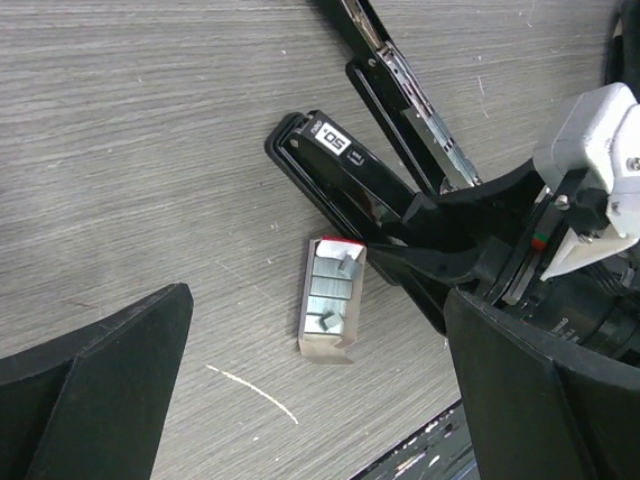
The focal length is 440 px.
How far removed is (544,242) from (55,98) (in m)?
0.247

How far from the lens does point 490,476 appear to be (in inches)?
4.25

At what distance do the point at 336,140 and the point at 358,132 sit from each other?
0.065 m

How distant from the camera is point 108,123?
230 millimetres

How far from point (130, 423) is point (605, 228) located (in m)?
0.174

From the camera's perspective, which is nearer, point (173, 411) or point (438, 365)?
point (173, 411)

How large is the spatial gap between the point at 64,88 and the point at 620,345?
30.3 centimetres

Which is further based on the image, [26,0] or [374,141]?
[374,141]

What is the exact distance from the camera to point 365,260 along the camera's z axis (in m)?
0.326

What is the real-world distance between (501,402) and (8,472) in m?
0.097

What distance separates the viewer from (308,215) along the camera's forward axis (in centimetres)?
29.9

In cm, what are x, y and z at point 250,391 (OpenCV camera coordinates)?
(-4.4, 9.5, 27.5)

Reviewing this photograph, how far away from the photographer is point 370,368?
33.0cm

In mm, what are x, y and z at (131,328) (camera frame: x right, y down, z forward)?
(-44, 21, 103)

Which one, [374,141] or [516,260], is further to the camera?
[374,141]

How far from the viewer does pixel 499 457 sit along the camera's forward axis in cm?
10.3

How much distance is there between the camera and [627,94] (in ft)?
0.536

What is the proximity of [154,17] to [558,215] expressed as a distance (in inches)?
9.31

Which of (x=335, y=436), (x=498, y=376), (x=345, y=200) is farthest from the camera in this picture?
(x=335, y=436)

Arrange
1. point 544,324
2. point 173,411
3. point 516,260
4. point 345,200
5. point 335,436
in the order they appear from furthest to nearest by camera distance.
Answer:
point 335,436
point 345,200
point 173,411
point 544,324
point 516,260

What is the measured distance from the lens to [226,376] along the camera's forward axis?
0.876 feet

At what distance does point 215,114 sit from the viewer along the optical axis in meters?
0.263

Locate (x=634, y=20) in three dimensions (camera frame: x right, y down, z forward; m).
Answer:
(0.378, -0.263, 0.521)
